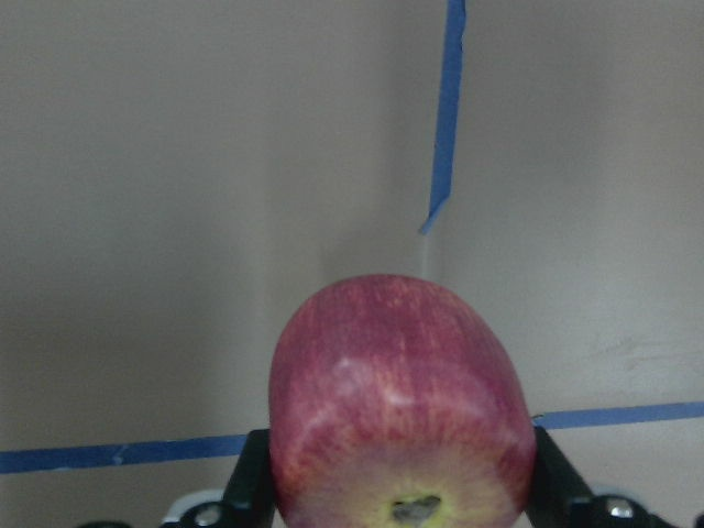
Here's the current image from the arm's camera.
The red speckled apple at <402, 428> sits 1.7 in from the gripper's fingertips.
